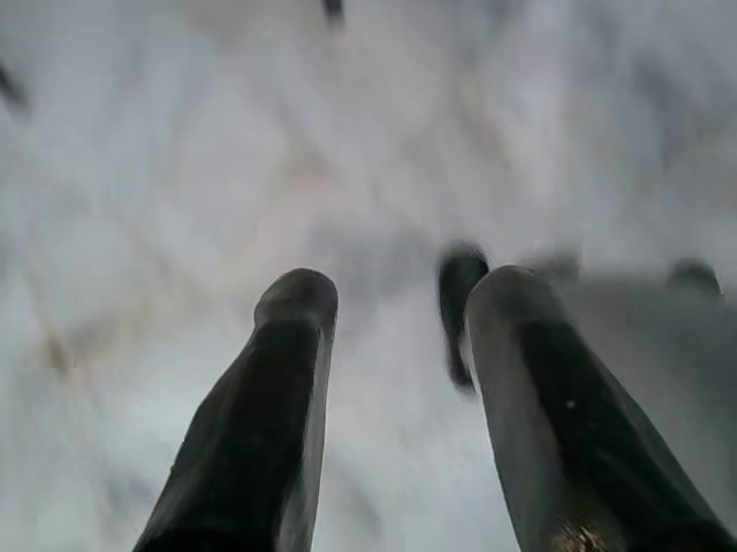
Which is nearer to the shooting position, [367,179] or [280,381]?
[280,381]

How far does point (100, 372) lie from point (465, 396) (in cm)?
51.3

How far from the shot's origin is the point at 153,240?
0.648 m

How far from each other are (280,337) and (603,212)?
611 mm

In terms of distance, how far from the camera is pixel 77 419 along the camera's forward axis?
672 mm

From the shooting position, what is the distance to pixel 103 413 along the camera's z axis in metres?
0.667

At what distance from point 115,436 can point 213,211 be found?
1.162 ft

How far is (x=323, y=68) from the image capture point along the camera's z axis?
0.608 metres

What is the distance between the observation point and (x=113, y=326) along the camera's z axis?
660 millimetres

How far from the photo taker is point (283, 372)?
0.212 feet

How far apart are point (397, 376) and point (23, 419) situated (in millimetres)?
551

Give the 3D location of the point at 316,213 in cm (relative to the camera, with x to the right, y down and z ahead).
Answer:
(-6.6, -8.4, 62.3)

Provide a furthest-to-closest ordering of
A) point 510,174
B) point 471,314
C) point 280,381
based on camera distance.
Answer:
1. point 510,174
2. point 471,314
3. point 280,381

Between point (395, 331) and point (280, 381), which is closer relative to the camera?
point (280, 381)

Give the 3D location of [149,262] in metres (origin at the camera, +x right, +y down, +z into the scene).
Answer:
(-0.302, -0.019, 0.651)

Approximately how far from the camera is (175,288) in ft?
2.132

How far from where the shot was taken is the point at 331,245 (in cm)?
62.4

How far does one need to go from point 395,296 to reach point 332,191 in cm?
16.2

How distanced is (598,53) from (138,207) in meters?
0.634

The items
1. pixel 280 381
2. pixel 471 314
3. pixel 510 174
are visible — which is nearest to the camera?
pixel 280 381

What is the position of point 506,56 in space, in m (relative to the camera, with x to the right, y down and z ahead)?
(0.177, -0.277, 0.586)

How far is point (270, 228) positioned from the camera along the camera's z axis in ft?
2.071

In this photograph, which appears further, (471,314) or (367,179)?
(367,179)
